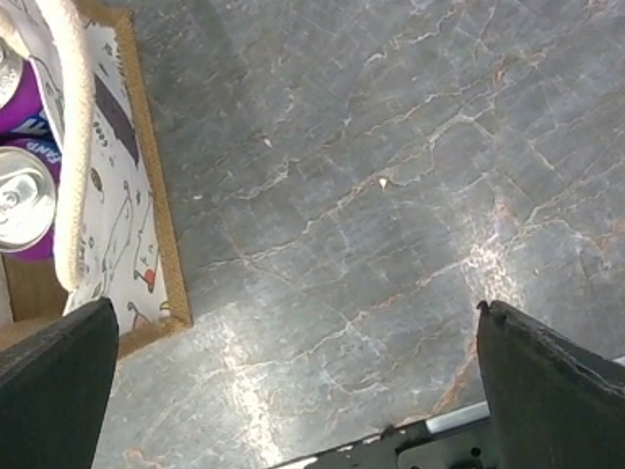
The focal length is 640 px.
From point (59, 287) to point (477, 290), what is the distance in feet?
0.93

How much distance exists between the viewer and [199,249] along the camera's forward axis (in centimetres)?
42.6

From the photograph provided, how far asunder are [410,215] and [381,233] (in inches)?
0.85

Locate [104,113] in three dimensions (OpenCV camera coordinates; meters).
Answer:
(-0.115, -0.067, 0.353)

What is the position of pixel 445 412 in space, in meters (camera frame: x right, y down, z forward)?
(0.085, 0.114, 0.405)

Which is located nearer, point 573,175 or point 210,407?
point 573,175

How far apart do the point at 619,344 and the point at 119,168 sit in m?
0.31

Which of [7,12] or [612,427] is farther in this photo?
[7,12]

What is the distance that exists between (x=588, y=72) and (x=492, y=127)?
64mm

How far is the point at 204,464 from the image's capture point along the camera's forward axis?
432 millimetres

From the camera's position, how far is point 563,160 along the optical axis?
38.9 cm

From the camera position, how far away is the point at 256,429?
425 mm

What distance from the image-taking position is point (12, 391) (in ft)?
0.31

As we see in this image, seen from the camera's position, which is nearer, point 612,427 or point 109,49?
point 612,427

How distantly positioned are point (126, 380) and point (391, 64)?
277 mm

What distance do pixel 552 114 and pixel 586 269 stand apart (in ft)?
0.32

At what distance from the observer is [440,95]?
39.9 cm

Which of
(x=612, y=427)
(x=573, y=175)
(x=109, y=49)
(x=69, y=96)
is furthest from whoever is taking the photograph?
(x=109, y=49)

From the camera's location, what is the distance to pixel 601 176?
1.264 ft

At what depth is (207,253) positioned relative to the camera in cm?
42.6

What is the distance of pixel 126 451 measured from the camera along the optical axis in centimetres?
44.1

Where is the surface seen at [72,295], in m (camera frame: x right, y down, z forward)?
(-0.107, 0.027, 0.281)

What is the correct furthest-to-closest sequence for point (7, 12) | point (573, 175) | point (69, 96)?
1. point (573, 175)
2. point (7, 12)
3. point (69, 96)
